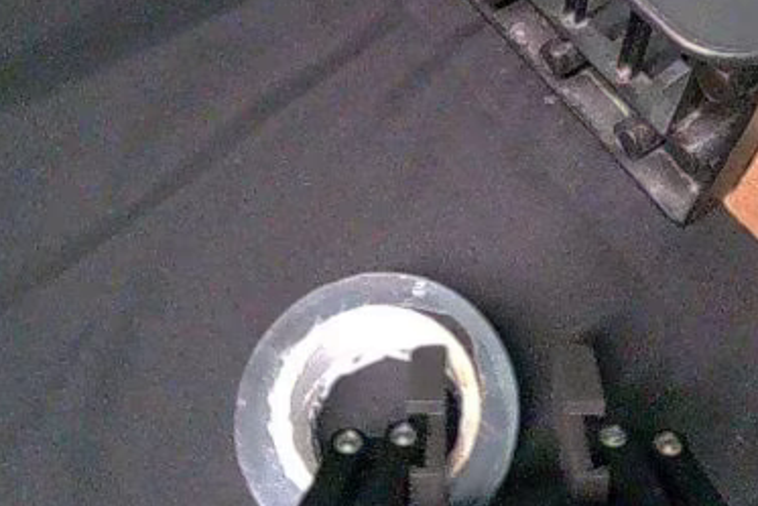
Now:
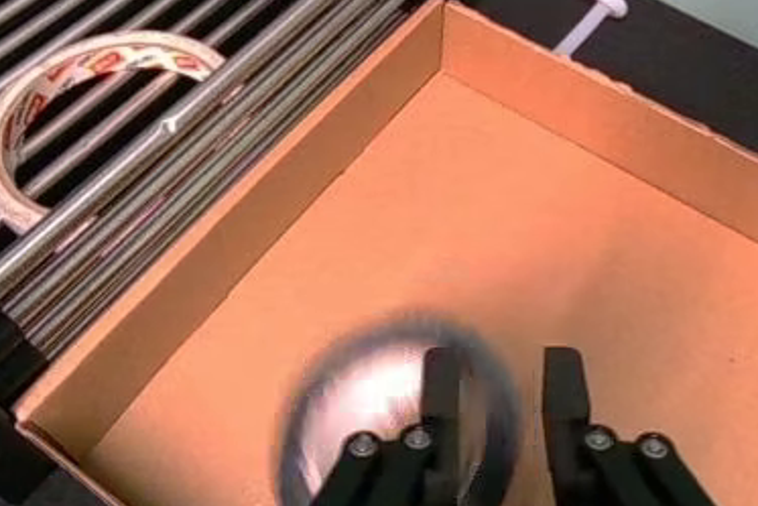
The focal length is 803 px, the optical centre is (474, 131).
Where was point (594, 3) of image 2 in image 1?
out of view
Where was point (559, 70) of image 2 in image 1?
out of view
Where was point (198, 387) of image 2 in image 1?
out of view
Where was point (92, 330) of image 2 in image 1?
out of view
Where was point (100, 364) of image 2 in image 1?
out of view
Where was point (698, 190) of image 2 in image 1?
out of view
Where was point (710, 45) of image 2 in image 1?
out of view
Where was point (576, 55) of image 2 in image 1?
out of view
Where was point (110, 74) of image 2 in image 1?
out of view
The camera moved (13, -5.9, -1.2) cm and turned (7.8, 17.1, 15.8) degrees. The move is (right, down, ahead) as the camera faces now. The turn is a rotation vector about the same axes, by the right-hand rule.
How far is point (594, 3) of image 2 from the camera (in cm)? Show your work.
In image 1: out of view, so can't triangulate
Depth ≈ 37.2 cm
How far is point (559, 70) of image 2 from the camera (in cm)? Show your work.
In image 1: out of view, so can't triangulate
Depth ≈ 29.8 cm
